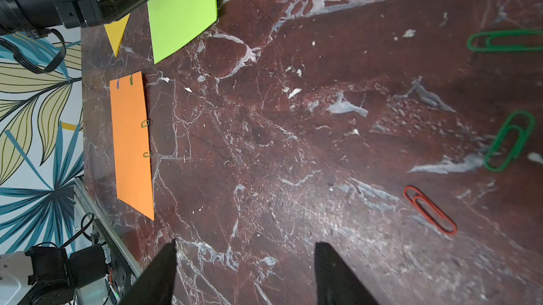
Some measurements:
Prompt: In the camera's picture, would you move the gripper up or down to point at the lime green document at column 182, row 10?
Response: up

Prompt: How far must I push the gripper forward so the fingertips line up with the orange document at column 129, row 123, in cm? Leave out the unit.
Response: 29.2

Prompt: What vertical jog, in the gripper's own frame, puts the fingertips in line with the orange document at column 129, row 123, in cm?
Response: 9.9 down

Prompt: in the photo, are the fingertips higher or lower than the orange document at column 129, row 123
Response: lower

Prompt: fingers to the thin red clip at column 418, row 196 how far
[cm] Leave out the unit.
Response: 10.4

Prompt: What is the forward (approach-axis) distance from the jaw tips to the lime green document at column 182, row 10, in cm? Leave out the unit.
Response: 23.6

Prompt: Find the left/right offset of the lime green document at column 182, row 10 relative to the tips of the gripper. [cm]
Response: 7.3 left

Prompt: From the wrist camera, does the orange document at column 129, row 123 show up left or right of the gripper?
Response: left

